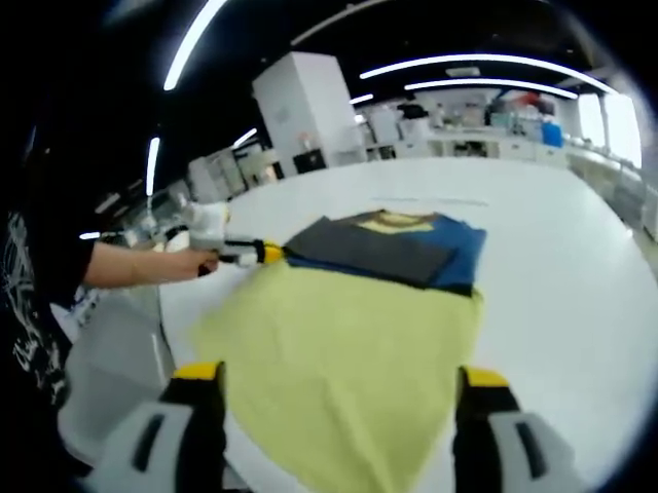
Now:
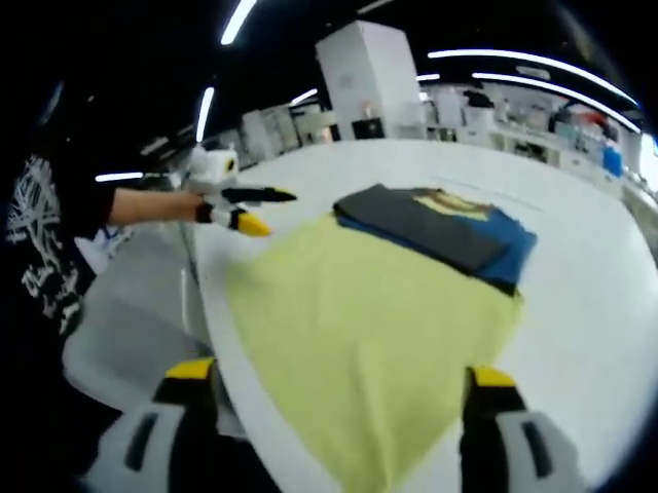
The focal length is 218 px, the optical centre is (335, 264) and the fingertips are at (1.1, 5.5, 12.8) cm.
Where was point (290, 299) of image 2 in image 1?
[254, 348]
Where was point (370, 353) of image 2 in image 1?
[340, 385]
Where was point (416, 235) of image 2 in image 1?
[364, 261]
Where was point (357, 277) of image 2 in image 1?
[313, 315]
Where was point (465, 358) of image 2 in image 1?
[432, 371]
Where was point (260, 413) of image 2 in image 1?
[244, 453]
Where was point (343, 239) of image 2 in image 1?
[295, 279]
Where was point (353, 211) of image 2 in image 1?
[300, 250]
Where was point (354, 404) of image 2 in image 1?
[336, 435]
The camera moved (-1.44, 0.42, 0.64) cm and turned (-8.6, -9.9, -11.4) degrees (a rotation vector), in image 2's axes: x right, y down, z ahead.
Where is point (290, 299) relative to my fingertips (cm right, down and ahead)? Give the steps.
In image 1: (254, 348)
Lens distortion: small
Without the rotation = (254, 348) rotated by (8.6, 9.9, 11.4) degrees = (286, 297)
Shift in x = 286 − 290 = -4 px, too small to triangulate
Estimated depth ≈ 25.1 cm
Right of the camera ≈ -5.4 cm
Down from the camera ≈ 4.1 cm
Offset = (right, down, depth) − fingertips = (-5.4, 4.1, 25.1) − (1.1, 5.5, 12.8) = (-6.5, -1.4, 12.3) cm
Between the fingers? no
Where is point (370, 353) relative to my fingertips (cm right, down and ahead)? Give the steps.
In image 1: (340, 385)
Lens distortion: too large to triangulate
Estimated depth ≈ 17.4 cm
Right of the camera ≈ 3.0 cm
Down from the camera ≈ 7.7 cm
Offset = (right, down, depth) − fingertips = (3.0, 7.7, 17.4) − (1.1, 5.5, 12.8) = (1.9, 2.2, 4.6) cm
Between the fingers? no
